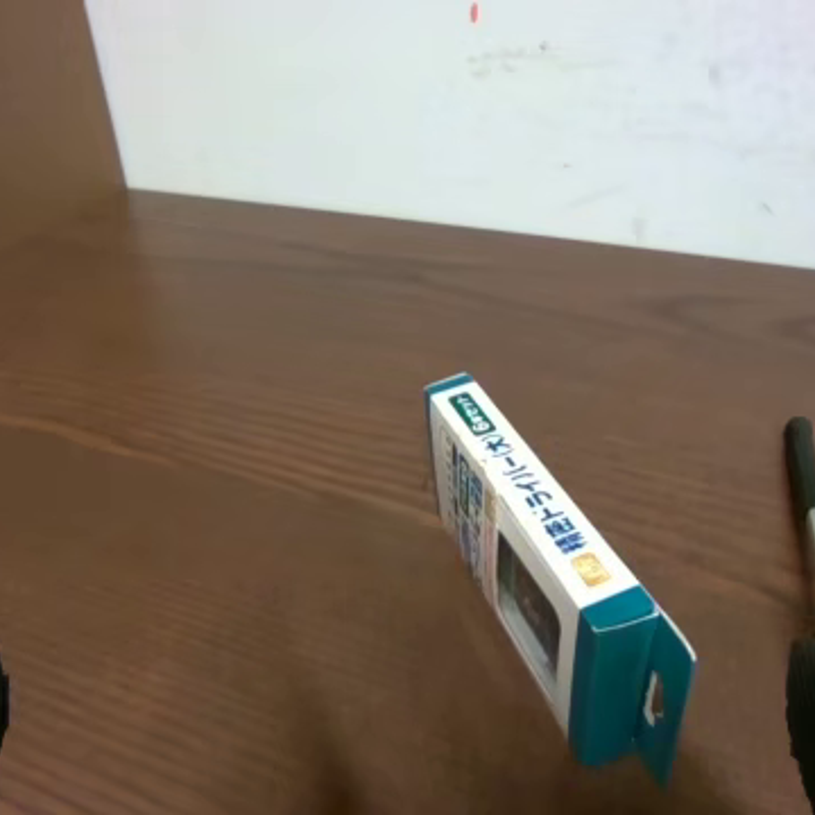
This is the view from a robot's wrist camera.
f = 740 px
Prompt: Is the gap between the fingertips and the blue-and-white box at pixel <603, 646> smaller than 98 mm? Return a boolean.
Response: False

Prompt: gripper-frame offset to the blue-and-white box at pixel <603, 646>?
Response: Right by 51 mm, then down by 79 mm, then forward by 86 mm

